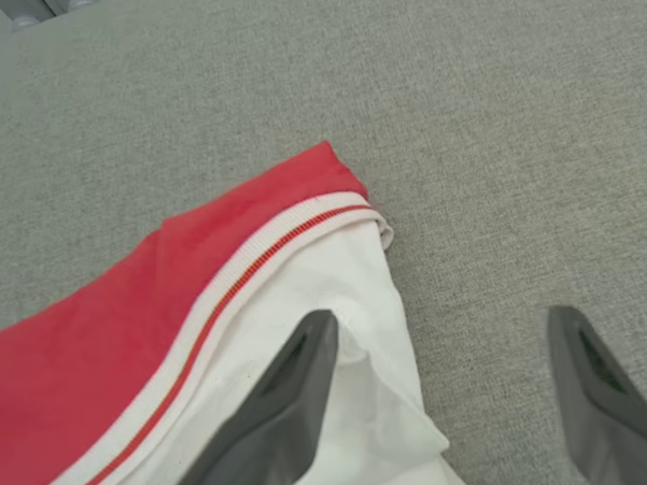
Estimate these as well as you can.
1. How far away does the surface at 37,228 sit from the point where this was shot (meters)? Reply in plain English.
0.237 metres from the camera.
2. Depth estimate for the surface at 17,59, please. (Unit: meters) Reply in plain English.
The depth is 0.320 metres.
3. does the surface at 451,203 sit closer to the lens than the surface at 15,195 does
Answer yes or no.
yes
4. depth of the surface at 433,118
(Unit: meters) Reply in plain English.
Roughly 0.216 metres.
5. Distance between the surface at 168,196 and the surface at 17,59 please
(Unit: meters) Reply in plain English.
About 0.159 metres apart.
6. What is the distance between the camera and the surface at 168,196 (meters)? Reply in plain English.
The depth is 0.228 metres.
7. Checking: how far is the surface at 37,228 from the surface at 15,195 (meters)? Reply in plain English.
It comes to 0.026 metres.
